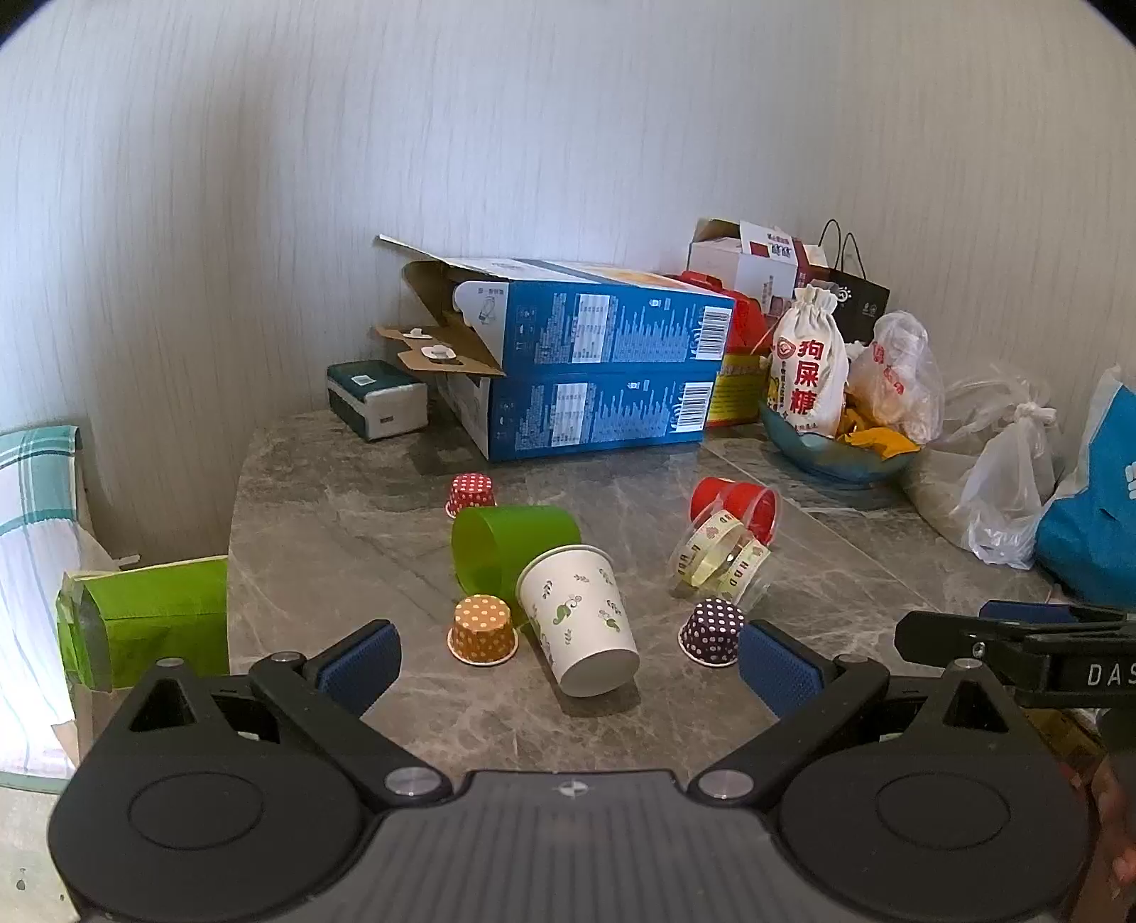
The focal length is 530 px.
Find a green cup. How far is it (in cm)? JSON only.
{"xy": [495, 543], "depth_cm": 36.2}
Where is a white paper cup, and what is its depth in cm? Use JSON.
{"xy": [569, 597], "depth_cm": 33.0}
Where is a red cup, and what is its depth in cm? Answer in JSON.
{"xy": [751, 501], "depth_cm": 44.9}
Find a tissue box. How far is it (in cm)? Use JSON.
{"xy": [376, 398], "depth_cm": 60.3}
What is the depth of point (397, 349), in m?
0.728
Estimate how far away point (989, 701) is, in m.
0.066
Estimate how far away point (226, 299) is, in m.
0.568
